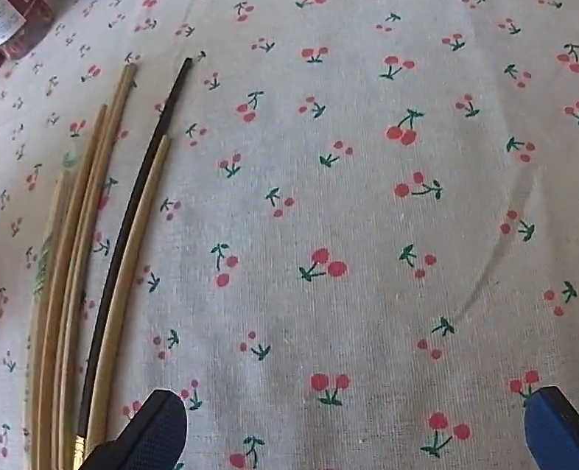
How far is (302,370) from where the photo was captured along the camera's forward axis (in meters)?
0.155

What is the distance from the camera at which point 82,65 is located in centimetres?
27.7

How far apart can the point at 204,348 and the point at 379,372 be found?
0.068 metres

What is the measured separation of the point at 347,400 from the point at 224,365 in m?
0.049

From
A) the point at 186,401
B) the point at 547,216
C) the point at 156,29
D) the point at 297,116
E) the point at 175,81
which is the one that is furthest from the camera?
the point at 156,29

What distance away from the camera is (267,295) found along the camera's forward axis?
17.0cm

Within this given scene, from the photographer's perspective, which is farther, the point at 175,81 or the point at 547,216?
the point at 175,81

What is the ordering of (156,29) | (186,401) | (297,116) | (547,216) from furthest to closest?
(156,29) → (297,116) → (186,401) → (547,216)

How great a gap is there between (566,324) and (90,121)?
263mm

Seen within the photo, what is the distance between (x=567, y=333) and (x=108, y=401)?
0.182 metres

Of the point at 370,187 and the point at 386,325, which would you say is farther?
the point at 370,187

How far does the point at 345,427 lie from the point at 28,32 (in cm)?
37.5

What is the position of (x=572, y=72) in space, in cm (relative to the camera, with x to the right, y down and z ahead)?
(12.0, -7.5, 16.2)

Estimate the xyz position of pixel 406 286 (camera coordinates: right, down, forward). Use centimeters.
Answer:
(4.1, 1.8, 15.3)

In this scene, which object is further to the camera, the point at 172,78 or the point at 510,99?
the point at 172,78

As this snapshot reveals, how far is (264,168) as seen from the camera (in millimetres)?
193

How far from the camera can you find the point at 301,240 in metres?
0.174

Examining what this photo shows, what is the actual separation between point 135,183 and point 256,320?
0.317 ft

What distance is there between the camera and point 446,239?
155 millimetres

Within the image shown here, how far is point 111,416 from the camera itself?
0.568ft

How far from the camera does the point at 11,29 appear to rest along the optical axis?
0.963 feet

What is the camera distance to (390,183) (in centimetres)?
17.1

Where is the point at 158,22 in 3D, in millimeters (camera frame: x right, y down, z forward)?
(-88, -137, 264)
